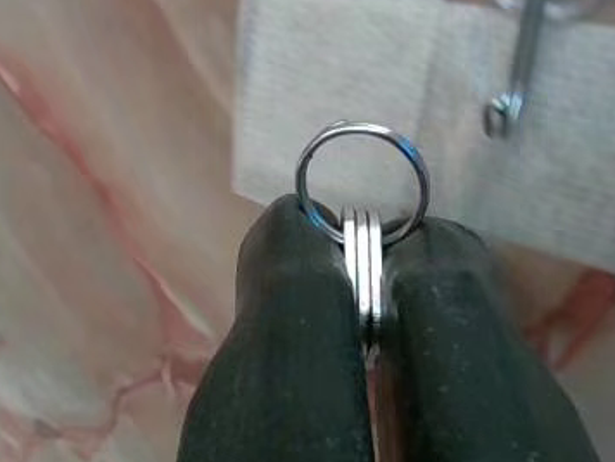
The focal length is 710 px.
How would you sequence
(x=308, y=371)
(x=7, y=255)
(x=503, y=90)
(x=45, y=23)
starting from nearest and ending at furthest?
(x=308, y=371) → (x=503, y=90) → (x=45, y=23) → (x=7, y=255)

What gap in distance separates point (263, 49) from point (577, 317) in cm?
6.8

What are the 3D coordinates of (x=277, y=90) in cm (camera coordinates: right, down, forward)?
(-0.5, -2.4, 12.2)

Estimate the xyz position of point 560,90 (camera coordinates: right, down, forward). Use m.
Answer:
(0.036, -0.020, 0.098)

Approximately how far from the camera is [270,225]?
0.360 feet

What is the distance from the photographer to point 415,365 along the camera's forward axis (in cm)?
7.2

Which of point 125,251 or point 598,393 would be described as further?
point 125,251

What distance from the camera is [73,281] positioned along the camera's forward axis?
184 mm

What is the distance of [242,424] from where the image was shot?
6.3 cm

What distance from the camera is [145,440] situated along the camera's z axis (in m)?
0.204

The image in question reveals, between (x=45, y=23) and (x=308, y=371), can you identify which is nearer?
(x=308, y=371)

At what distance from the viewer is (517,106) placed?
0.337 feet

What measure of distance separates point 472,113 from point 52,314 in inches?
5.47

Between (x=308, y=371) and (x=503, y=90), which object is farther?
(x=503, y=90)

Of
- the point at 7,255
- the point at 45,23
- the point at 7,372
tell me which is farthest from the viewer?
the point at 7,372

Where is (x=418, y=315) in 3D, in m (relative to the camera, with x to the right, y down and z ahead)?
(0.013, 0.010, 0.082)

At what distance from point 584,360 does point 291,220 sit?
0.179 ft

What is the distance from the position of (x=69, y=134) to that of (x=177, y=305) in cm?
4.6

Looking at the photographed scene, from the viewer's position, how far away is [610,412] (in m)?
0.120

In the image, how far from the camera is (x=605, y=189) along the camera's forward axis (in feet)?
0.334

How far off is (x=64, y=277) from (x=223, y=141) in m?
0.076

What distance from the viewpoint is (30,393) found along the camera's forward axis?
22.9 centimetres

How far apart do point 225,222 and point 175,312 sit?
1.36 inches
